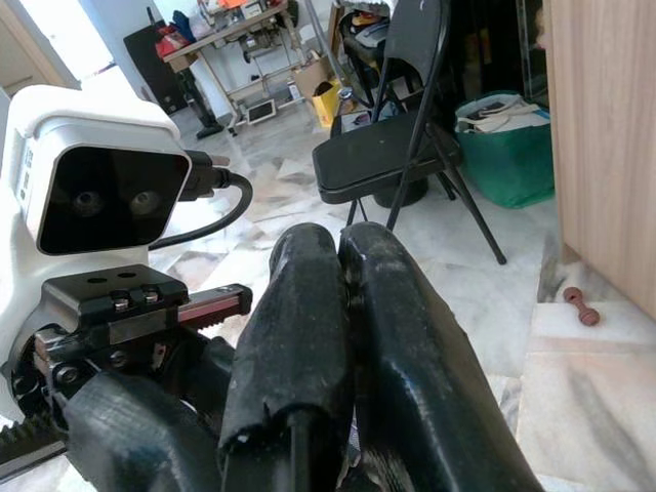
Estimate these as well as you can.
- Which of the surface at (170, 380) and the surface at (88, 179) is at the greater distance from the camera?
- The surface at (170, 380)
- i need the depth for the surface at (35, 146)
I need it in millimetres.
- Roughly 117 millimeters
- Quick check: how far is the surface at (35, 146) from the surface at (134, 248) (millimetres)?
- Roughly 50 millimeters
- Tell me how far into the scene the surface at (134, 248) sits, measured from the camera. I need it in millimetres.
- Roughly 155 millimeters
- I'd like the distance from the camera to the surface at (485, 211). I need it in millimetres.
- Roughly 1170 millimeters
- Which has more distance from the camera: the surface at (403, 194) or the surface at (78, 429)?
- The surface at (403, 194)
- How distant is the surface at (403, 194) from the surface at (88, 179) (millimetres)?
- Roughly 870 millimeters
